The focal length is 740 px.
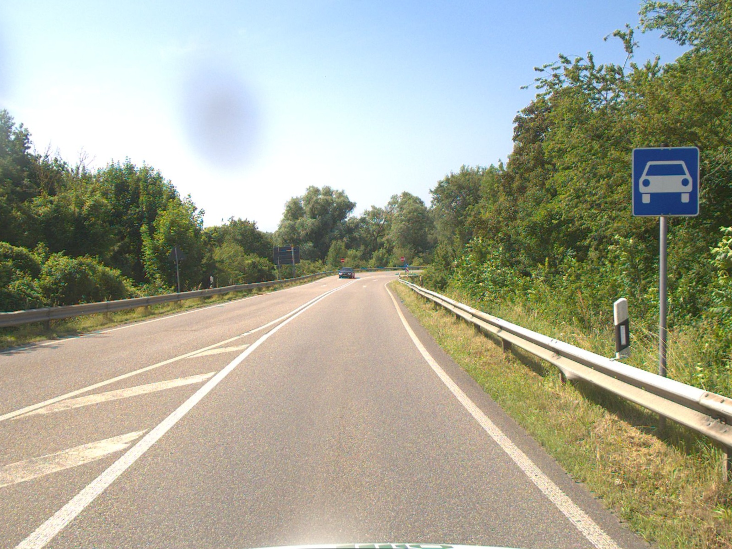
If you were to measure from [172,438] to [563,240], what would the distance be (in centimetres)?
3039

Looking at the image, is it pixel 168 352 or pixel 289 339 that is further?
pixel 289 339

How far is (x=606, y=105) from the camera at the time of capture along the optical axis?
92.5 ft

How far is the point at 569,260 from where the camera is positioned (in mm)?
31557

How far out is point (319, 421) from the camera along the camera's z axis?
7725 millimetres

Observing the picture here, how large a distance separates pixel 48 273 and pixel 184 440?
2764 centimetres

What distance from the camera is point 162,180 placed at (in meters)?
54.7

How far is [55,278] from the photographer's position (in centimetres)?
3146

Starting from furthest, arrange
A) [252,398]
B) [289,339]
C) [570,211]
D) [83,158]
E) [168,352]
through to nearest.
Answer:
[83,158], [570,211], [289,339], [168,352], [252,398]

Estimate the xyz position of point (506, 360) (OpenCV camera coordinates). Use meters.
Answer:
(2.47, 1.44, 13.01)

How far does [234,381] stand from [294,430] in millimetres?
3426

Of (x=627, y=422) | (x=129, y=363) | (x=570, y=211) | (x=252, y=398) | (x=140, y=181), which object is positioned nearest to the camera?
(x=627, y=422)

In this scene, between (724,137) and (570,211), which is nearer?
(724,137)

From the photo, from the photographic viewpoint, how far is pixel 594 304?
61.5 feet

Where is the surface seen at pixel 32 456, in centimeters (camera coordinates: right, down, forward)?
(-278, 145, 612)

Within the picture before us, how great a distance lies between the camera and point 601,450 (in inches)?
244

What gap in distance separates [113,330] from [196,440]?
14.7 metres

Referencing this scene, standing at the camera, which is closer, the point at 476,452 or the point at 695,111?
the point at 476,452

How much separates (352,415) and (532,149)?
40626 millimetres

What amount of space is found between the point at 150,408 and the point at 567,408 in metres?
4.68

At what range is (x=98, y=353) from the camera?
47.1ft

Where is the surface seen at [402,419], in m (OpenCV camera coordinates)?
(0.39, 1.48, 7.90)

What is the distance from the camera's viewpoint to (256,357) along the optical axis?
527 inches
